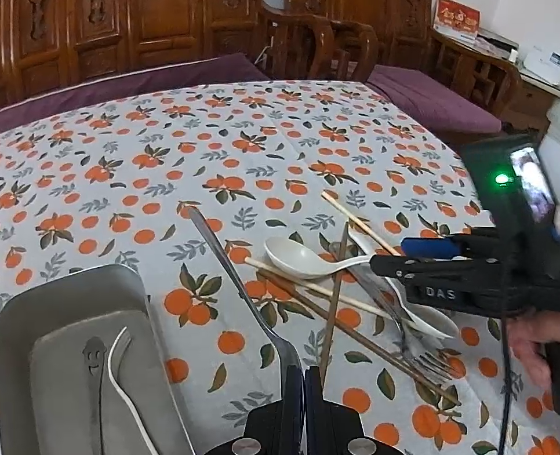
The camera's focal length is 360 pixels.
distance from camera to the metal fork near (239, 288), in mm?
~302 mm.
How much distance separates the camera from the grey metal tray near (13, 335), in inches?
~8.2 in.
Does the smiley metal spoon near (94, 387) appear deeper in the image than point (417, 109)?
No.
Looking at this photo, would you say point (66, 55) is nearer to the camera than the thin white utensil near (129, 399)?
No.
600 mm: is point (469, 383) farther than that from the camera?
No.
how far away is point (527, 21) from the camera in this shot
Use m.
~1.343 m.
